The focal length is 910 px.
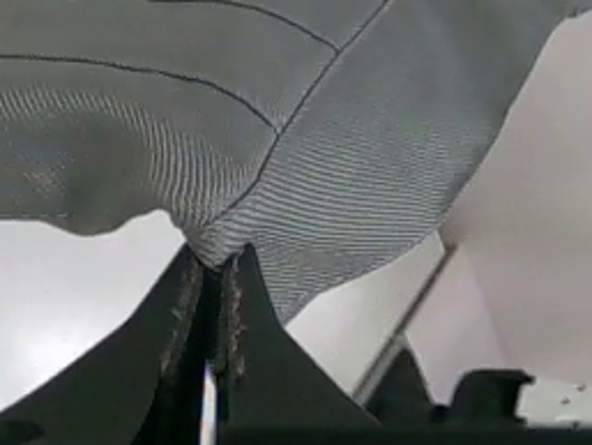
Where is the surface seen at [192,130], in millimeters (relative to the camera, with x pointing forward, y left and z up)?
(156, 18, 16)

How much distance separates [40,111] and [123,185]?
0.027 meters

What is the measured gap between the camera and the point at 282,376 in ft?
0.301

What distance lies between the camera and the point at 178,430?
7.6 centimetres

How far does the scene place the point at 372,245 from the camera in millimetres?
186

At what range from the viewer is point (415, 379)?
0.900 metres

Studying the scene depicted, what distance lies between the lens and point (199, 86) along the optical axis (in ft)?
0.557

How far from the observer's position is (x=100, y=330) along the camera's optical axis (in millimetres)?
580

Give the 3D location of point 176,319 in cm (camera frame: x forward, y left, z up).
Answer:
(10.9, 1.4, -1.2)

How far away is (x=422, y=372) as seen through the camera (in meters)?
0.916

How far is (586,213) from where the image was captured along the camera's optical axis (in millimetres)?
966

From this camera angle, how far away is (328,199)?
17.4cm

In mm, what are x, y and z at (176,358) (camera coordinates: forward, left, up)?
(98, 13, -15)
